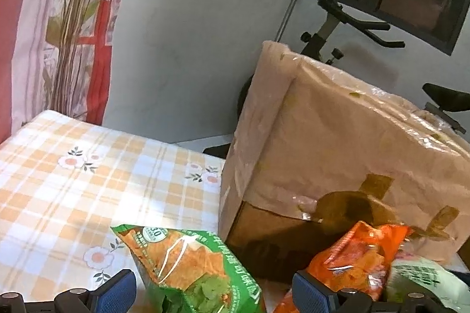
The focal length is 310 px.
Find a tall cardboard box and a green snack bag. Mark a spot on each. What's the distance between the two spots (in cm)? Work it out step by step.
Tall cardboard box: at (343, 161), depth ≈ 23.7 cm
Green snack bag: at (202, 281), depth ≈ 21.9 cm
Offset in the image plane ≈ 14.6 cm
Depth offset = 23.7 − 21.9 = 1.8 cm
Total distance = √(offset in the image plane² + depth offset²) = √(14.6² + 1.8²) = 14.7 cm
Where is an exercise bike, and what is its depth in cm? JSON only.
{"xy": [343, 16], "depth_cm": 96.3}
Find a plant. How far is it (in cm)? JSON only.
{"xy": [74, 4], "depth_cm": 46.8}
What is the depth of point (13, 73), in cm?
39.6
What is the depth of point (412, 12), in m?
1.12
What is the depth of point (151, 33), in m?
1.07
